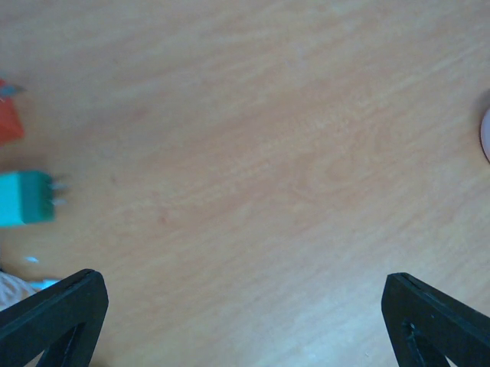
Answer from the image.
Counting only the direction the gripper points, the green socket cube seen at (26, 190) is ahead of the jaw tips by 0.129 metres.
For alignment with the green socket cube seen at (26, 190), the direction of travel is left.
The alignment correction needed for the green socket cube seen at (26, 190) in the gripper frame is 0.169 metres left and 0.034 metres down.
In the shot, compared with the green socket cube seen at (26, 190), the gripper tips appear lower.
